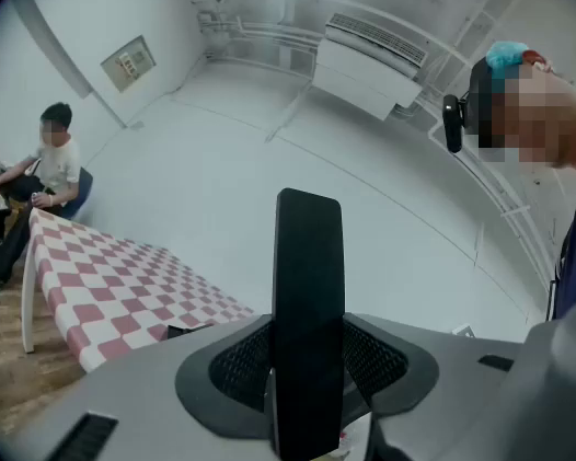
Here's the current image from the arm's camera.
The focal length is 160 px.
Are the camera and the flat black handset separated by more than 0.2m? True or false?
false
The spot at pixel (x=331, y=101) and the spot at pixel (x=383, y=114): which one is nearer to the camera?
the spot at pixel (x=383, y=114)
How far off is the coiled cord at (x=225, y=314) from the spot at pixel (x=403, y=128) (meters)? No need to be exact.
I can't spot any coiled cord.
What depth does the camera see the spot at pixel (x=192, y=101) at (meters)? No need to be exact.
1.6m
